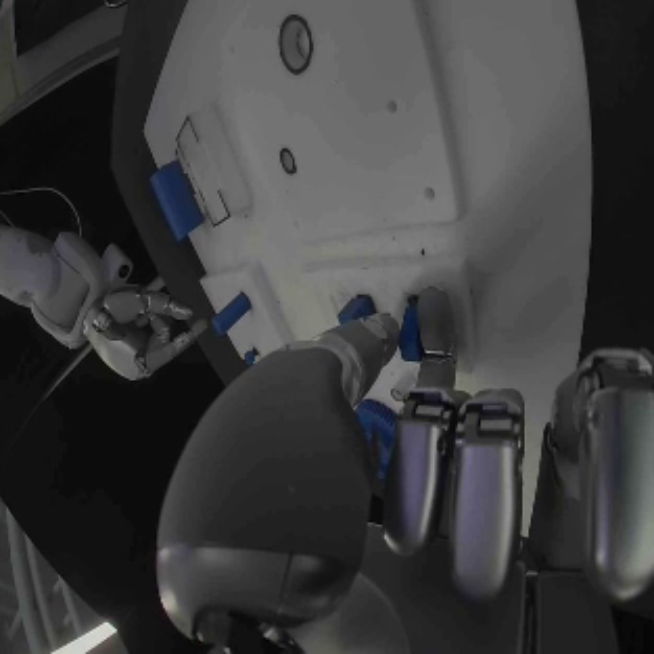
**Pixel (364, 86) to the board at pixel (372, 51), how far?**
0.5 in

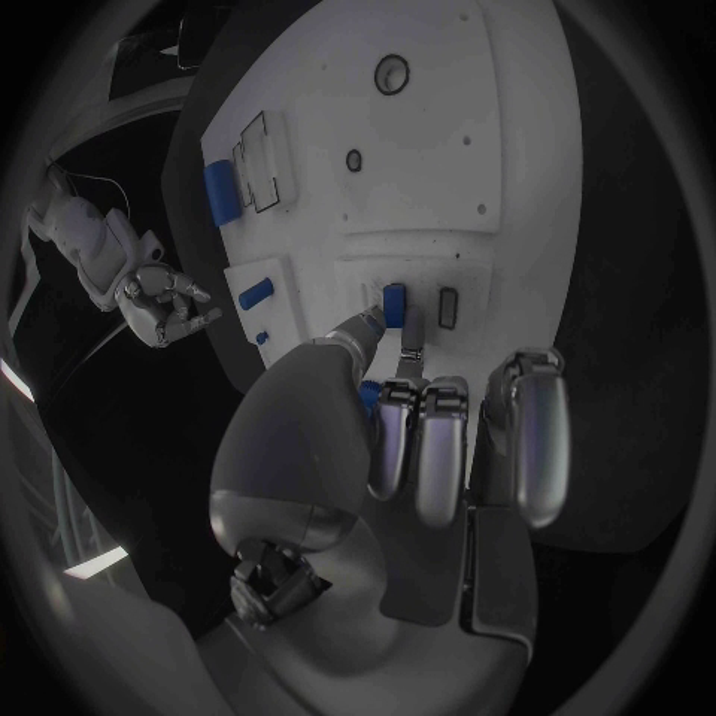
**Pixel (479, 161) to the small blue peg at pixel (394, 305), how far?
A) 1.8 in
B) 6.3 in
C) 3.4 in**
C

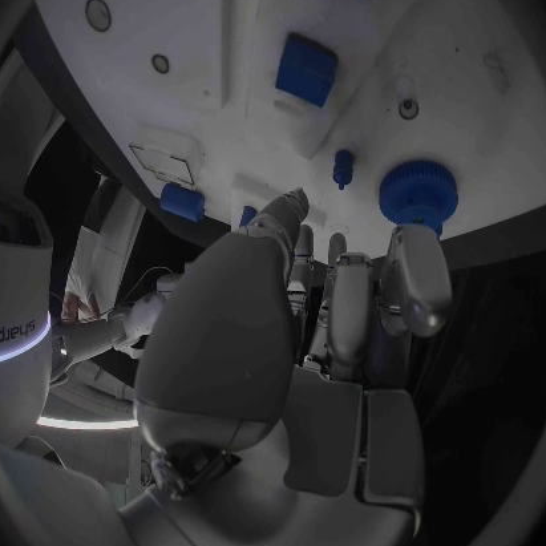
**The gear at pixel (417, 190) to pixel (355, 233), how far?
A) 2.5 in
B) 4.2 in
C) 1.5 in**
B

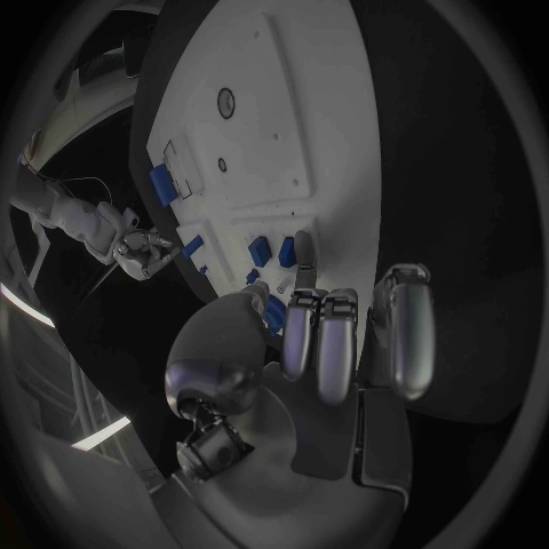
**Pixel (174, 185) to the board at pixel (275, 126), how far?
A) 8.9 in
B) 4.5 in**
A

